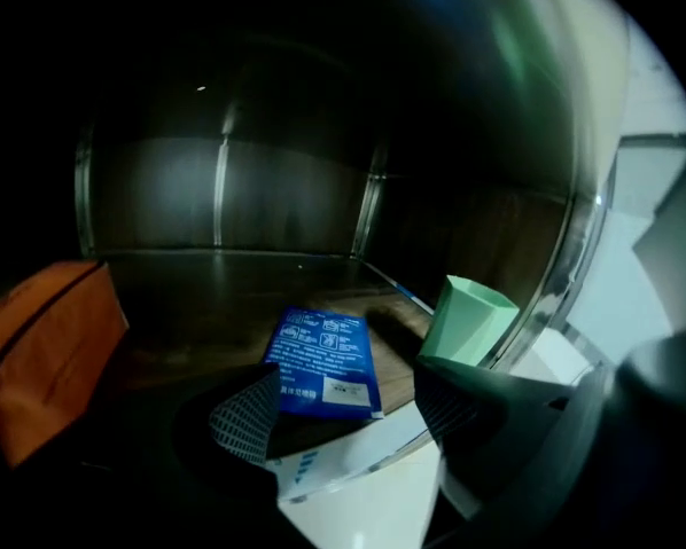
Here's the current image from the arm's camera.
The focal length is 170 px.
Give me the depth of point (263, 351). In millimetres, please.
The distance between the lens and point (263, 351) is 138mm.

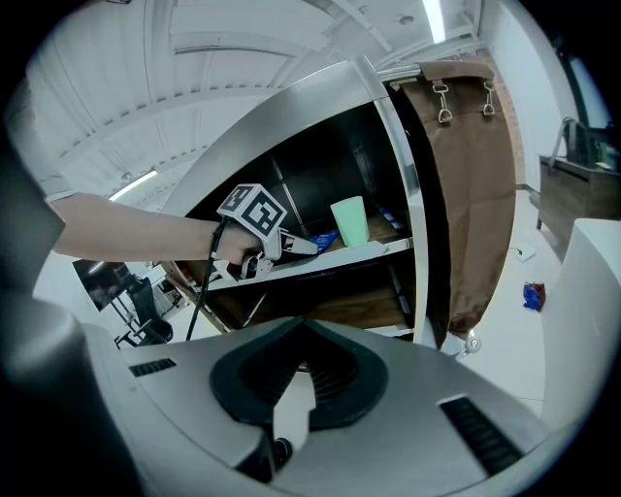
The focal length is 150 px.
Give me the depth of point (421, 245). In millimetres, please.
The distance between the lens and point (421, 245) is 214mm.

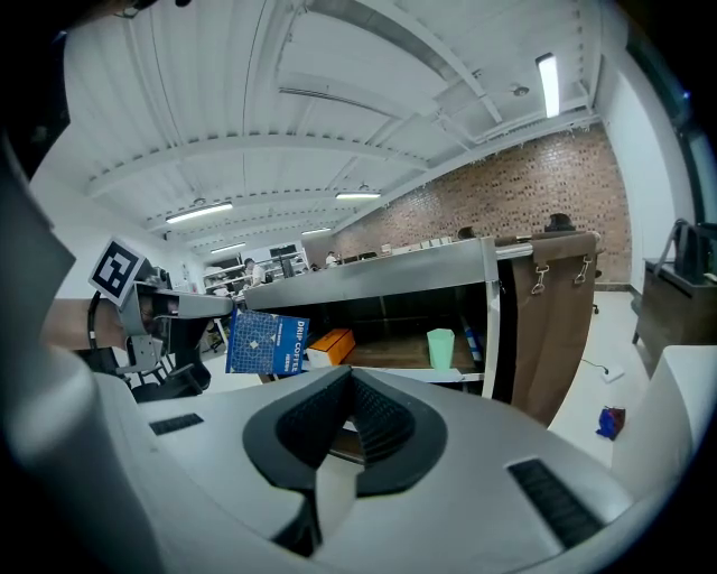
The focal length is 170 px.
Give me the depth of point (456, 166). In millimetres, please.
The distance between the lens and point (456, 166) is 2659mm.

